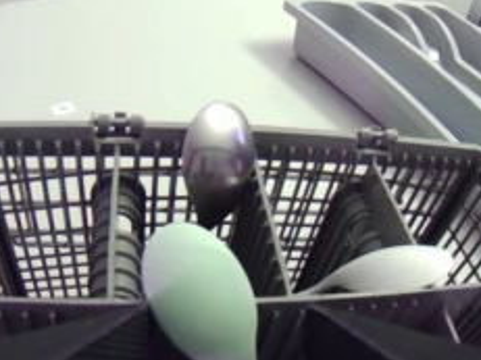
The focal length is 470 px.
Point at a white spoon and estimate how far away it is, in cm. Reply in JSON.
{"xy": [384, 269], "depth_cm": 15.0}
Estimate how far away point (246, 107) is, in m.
0.400
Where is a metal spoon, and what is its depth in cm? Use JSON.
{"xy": [219, 152], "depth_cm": 16.4}
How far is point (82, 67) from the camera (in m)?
0.410
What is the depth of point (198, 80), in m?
0.421
